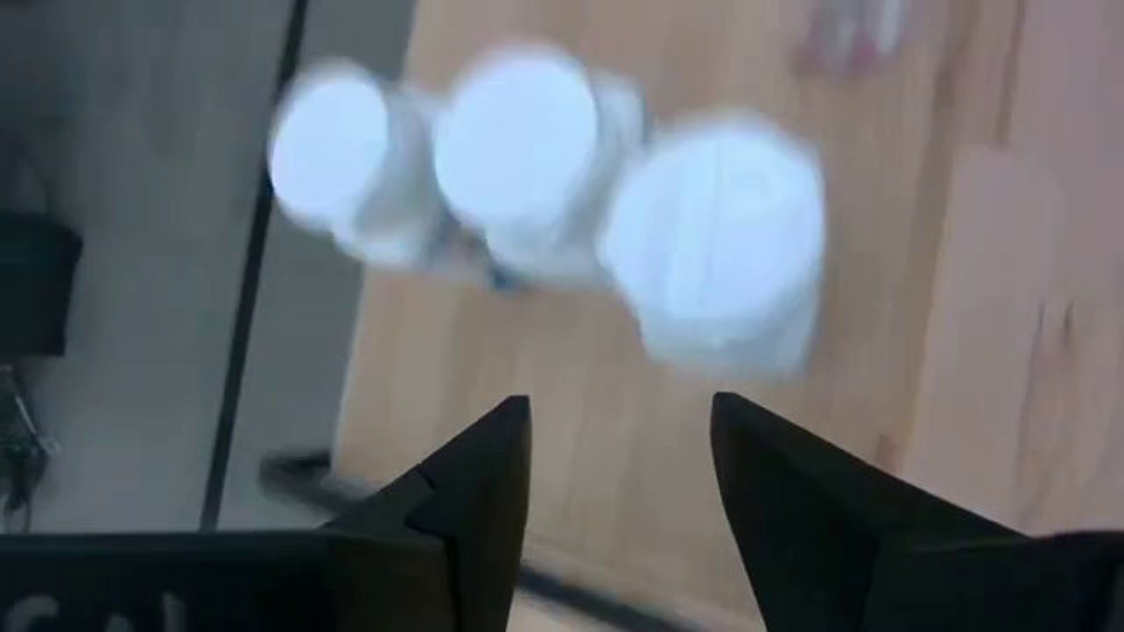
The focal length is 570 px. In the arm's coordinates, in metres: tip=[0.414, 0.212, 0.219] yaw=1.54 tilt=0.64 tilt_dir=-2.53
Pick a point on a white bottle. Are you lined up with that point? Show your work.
White bottle: pixel (715, 222)
Where the gripper would land if lowered straight down: (699, 416)
Gap right in the picture ≈ 0.021 m
Gap up in the picture ≈ 0.034 m
Picture right, in the arm's axes = (cos(yaw), sin(yaw)) = (cos(1.54), sin(1.54)) = (0.031, 1.000)
Picture up, in the arm's axes = (-sin(yaw), cos(yaw)) = (-1.000, 0.031)
Move = gap right × picture right + gap up × picture up = 0.021 × (0.031, 1.000) + 0.034 × (-1.000, 0.031) = (-0.033, 0.022) m
New position = tip + move = (0.414, 0.212) + (-0.033, 0.022) = (0.381, 0.234) m
Distance to move = √((-0.033)² + 0.022²) = 0.040 m
Lined up (within 0.02 m)? 0.040 ≥ 0.02, so no
